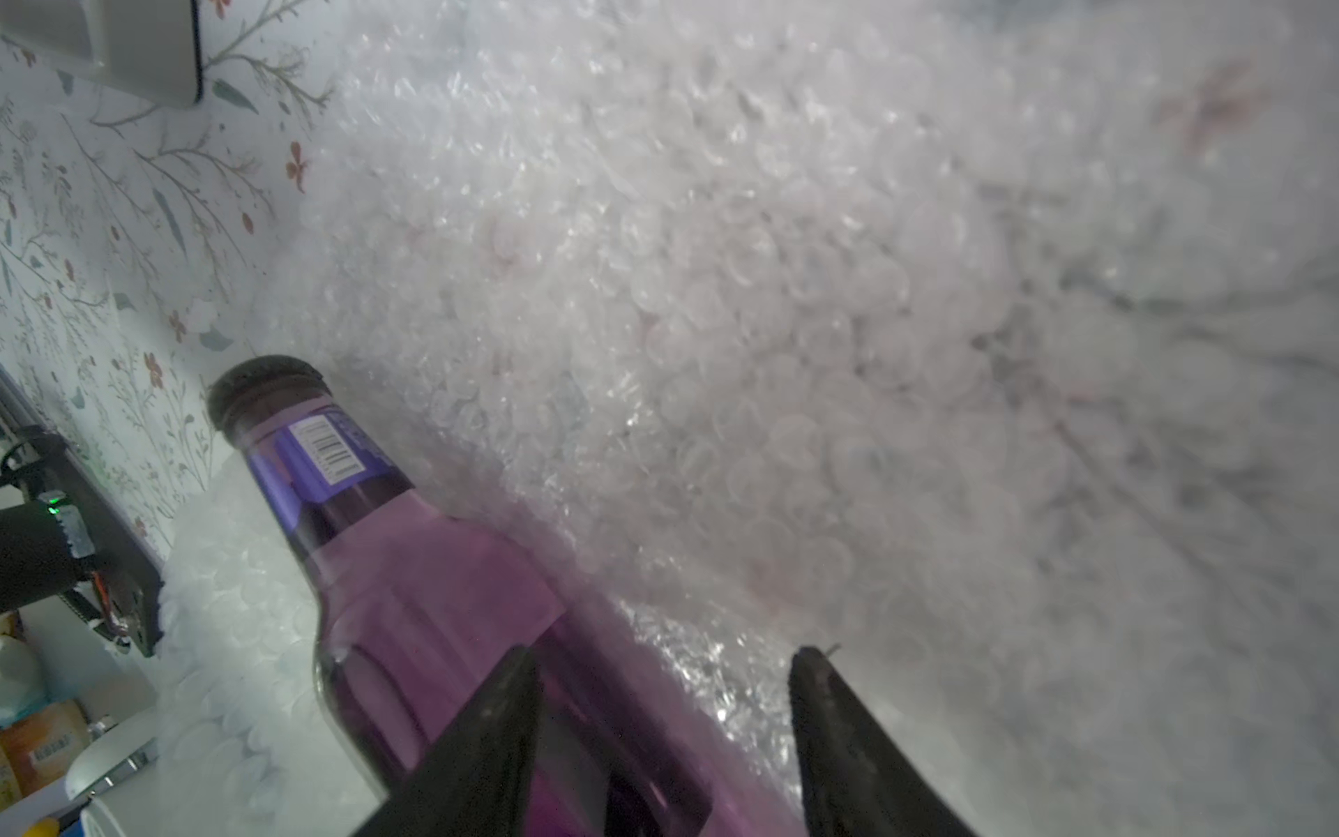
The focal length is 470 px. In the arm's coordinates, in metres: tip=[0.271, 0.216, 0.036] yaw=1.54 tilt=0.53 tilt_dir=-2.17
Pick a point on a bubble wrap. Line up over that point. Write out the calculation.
Bubble wrap: at (853, 300)
Where the gripper would land: (712, 608)
Gap right in the picture ≈ 0.028 m
Gap up in the picture ≈ 0.070 m
Picture right, in the arm's axes = (cos(yaw), sin(yaw)) = (cos(1.54), sin(1.54)) = (0.031, 1.000)
Picture up, in the arm's axes = (-sin(yaw), cos(yaw)) = (-1.000, 0.031)
Move = gap right × picture right + gap up × picture up = 0.028 × (0.031, 1.000) + 0.070 × (-1.000, 0.031) = (-0.069, 0.030) m
New position = tip + move = (0.271, 0.216) + (-0.069, 0.030) = (0.202, 0.246) m
Distance to move = √((-0.069)² + 0.030²) = 0.075 m
Lined up before the move (within 0.02 m)? 0.075 ≥ 0.02, so no
